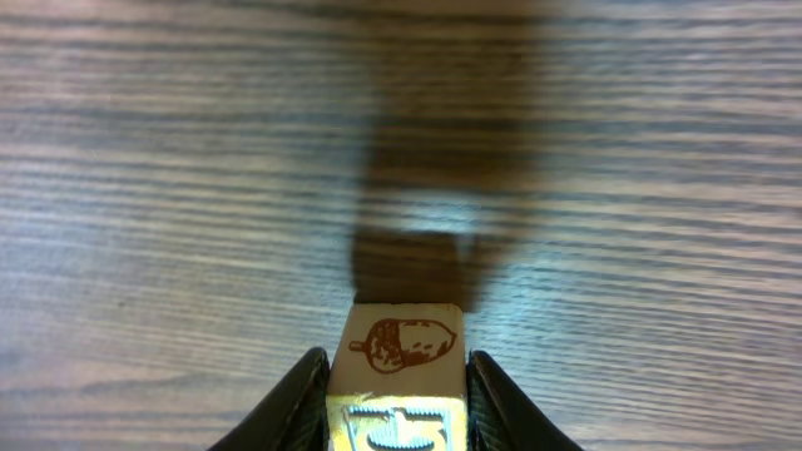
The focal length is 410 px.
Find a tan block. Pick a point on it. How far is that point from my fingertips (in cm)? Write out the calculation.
Where the fingertips would meet: at (396, 372), depth: about 9.5 cm
Tan block: at (396, 407), depth: about 8.1 cm
Forward = object depth - fingertip depth = 8.1 - 9.5 = -1.4 cm
Right of the fingertips: about 0.0 cm
Down from the fingertips: about 0.2 cm
Straight-line distance = sqrt(forward^2 + right^2 + down^2) = sqrt((-1.4)^2 + 0.0^2 + 0.2^2) = 1.4 cm
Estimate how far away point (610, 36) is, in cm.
7.2
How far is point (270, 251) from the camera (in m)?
0.108
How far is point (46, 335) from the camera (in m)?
0.141
